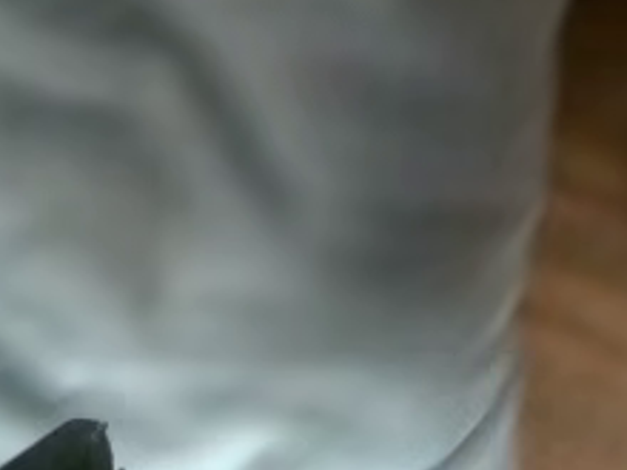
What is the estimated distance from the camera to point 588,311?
13.5 cm

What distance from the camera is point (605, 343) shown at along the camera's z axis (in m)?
0.135

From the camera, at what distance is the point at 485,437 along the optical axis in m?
0.141

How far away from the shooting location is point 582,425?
0.458 ft

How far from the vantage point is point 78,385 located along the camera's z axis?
16.0 cm

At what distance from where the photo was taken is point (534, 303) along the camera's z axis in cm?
13.8

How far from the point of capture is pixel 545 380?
0.141 meters

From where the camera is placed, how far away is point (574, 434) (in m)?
0.141
